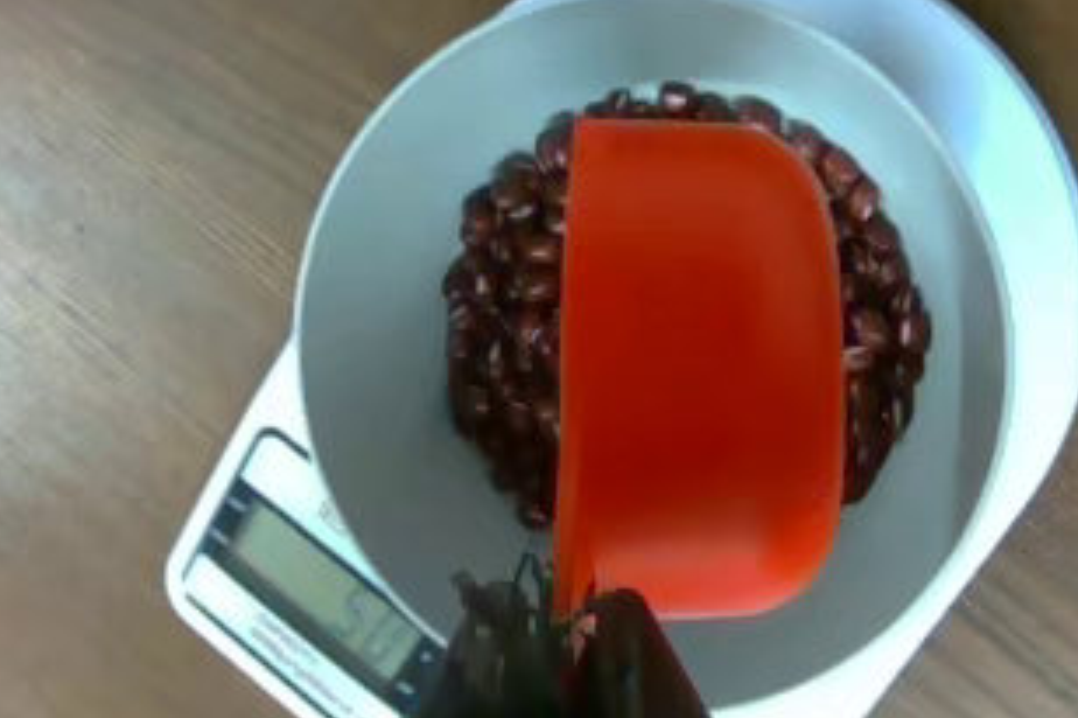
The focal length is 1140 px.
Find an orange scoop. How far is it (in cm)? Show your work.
Pixel: (701, 337)
Edges: (697, 615), (707, 125)
Apparent size = sqrt((707 - 697)**2 + (615 - 125)**2) = 490 px
Physical size ~ 5.4 cm
Depth = focal length * physical size / apparent size = 1140 * 5.4 / 490 = 12.6 cm
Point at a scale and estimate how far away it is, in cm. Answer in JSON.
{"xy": [274, 583], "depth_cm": 27.7}
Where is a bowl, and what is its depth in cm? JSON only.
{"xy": [638, 36], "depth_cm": 20.0}
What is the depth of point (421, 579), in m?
0.199
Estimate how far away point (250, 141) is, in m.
0.297
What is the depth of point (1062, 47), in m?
0.247
